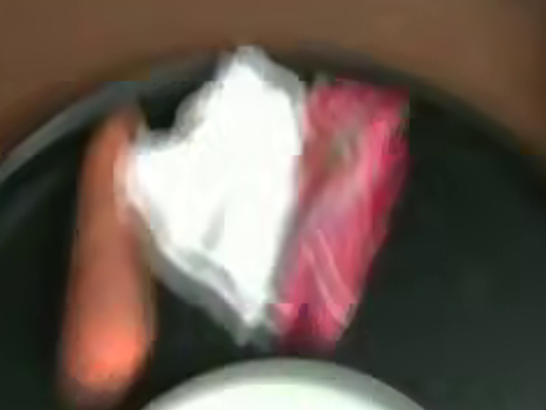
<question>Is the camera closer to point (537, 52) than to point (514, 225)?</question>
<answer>no</answer>
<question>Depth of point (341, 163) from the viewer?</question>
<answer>Point (341, 163) appears at a camera distance of 0.38 m.</answer>
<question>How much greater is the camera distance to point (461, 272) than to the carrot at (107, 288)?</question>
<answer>From the camera, point (461, 272) is more distant than the carrot at (107, 288) by 0.07 m.</answer>
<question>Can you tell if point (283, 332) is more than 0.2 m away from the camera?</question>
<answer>yes</answer>
